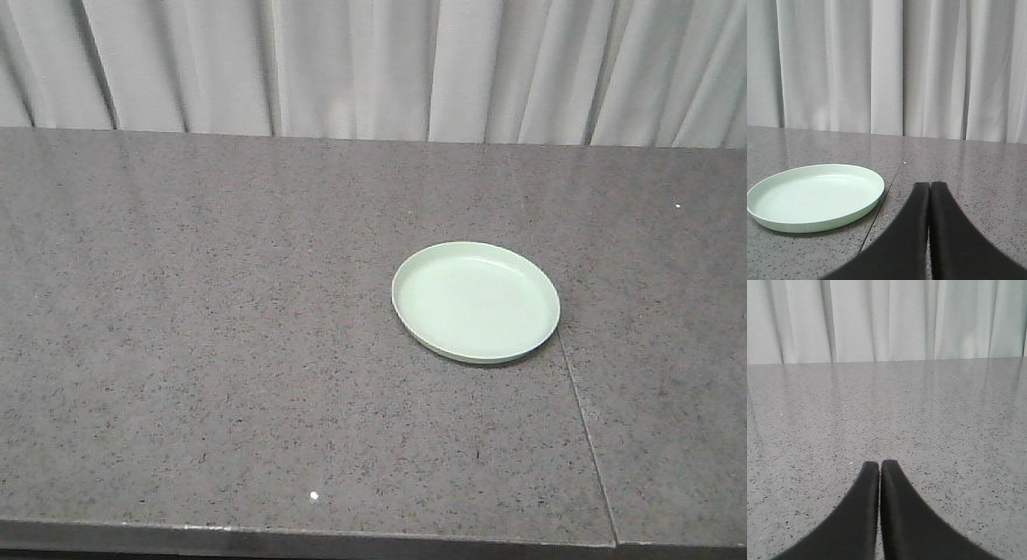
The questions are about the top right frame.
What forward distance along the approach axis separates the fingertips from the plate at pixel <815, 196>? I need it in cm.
27.0cm.
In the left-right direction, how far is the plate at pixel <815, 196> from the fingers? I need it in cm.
16.7cm to the left.
